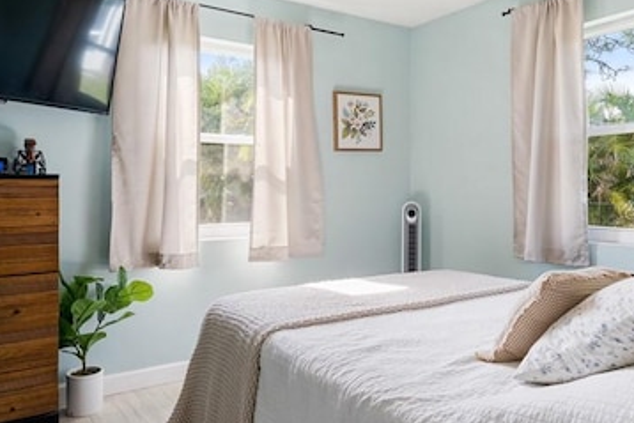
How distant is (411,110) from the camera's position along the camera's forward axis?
13.6 ft

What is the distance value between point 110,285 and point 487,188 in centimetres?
248

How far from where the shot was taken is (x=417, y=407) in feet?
4.14

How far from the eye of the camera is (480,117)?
11.7ft

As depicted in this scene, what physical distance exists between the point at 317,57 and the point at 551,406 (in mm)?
3063

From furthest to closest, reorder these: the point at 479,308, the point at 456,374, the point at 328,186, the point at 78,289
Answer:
the point at 328,186 → the point at 78,289 → the point at 479,308 → the point at 456,374

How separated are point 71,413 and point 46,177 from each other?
4.10 ft

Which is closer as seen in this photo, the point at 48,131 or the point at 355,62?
the point at 48,131

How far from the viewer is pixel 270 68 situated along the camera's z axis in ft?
11.1

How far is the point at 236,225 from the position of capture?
3464 millimetres

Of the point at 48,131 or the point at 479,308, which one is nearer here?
the point at 479,308

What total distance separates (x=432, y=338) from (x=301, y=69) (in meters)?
2.32

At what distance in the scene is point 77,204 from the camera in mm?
2897

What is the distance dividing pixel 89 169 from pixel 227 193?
879 mm

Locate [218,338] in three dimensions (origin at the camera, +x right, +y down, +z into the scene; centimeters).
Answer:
(-38, 49, 205)

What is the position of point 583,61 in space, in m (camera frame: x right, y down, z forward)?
(1.53, -0.87, 2.93)

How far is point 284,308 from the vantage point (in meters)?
2.05

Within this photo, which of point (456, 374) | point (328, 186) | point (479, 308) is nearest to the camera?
point (456, 374)

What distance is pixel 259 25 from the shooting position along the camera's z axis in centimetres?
336

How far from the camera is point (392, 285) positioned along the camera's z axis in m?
2.59

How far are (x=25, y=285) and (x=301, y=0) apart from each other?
2.47m

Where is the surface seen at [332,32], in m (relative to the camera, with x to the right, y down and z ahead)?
(0.11, -1.31, 3.71)

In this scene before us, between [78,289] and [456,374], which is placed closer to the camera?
[456,374]
